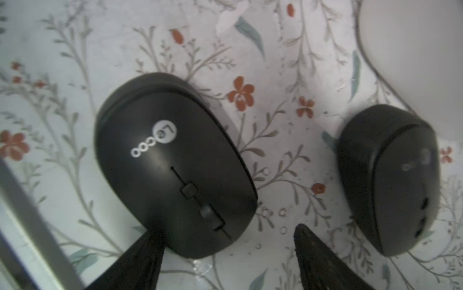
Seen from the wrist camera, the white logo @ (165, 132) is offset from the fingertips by 2.8 centimetres to the left.
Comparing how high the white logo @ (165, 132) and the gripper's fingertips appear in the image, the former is higher.
